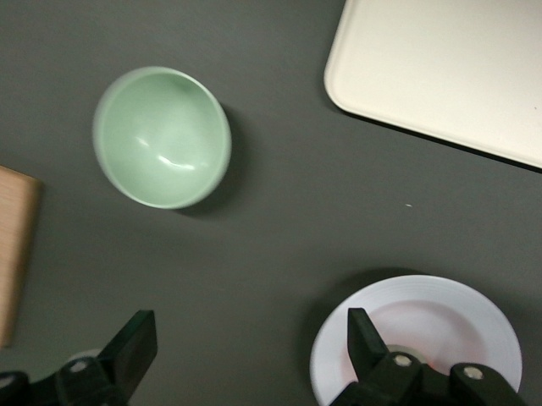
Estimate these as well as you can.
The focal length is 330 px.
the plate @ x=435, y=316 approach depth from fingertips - 7.7 inches.
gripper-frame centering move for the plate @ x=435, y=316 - 7.5 inches to the right, then 3.1 inches down.
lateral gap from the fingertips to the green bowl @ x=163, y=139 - 4.5 inches to the left.
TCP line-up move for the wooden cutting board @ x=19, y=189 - 11.5 inches to the left, then 2.5 inches up.
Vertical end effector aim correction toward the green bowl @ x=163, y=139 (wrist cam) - Up.
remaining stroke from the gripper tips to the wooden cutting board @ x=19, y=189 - 9.0 inches.
